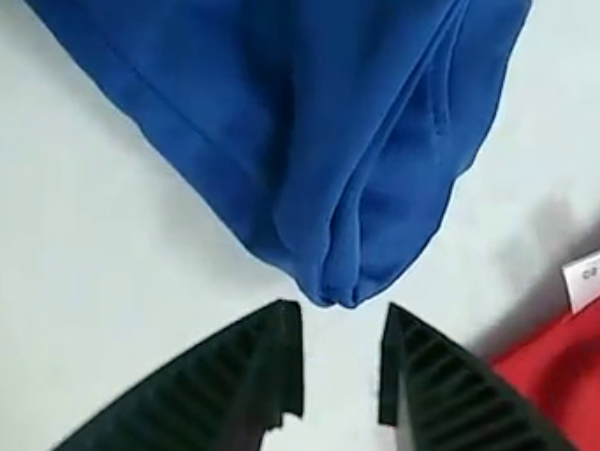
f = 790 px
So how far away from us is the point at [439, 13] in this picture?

0.189 m

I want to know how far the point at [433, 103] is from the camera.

0.207 m

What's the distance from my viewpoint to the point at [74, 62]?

0.213 m

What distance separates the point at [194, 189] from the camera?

0.222 m

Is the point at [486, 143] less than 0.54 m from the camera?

yes

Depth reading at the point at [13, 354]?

0.217 m

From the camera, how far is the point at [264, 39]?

0.203 m

